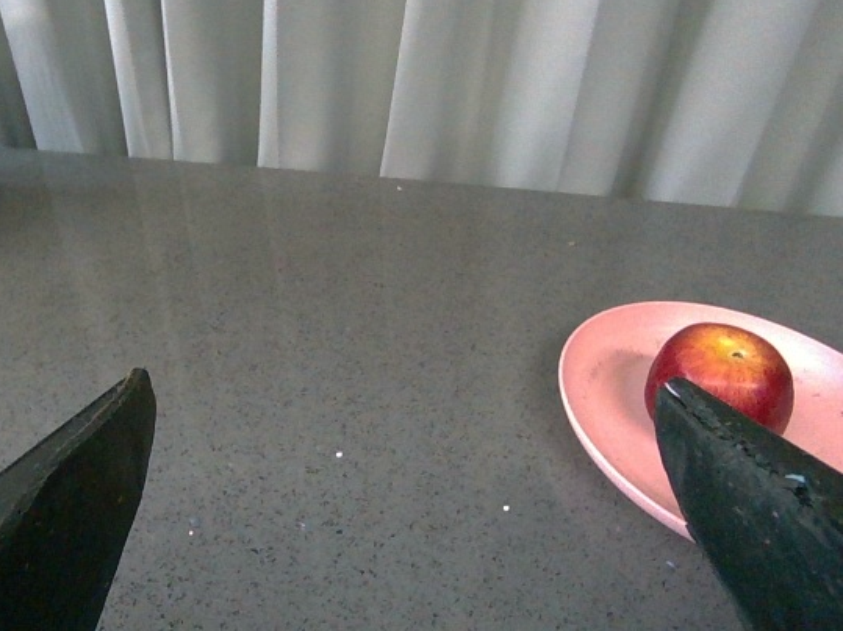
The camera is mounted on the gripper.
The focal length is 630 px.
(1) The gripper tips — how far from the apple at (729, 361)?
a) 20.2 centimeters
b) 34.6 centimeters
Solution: b
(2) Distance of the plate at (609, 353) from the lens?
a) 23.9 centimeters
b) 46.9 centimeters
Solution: b
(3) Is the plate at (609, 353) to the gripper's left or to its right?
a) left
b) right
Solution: b
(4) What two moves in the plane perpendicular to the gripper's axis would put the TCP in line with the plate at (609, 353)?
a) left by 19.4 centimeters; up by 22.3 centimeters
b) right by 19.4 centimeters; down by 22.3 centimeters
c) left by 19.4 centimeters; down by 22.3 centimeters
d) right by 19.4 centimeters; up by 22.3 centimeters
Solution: b
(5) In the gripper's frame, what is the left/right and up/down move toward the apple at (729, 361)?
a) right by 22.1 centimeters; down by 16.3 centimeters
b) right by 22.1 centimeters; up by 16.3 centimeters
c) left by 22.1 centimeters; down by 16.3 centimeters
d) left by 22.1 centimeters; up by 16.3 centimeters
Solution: a
